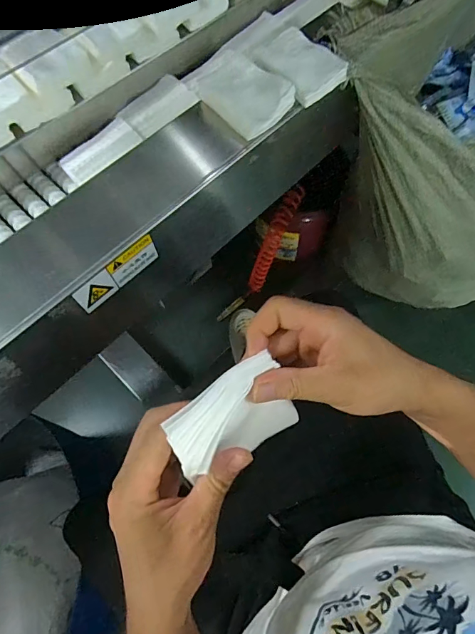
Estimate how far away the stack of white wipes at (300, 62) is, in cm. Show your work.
Edge pixels: (275, 37), (332, 91)
True size ≈ 9.8 cm
Size in the image = √((332 - 275)² + (91 - 37)²) = 79 px
Focal length ≈ 400 px
Distance = focal length × true size / size in the image = 400 × 9.8 / 79 = 49.6 cm
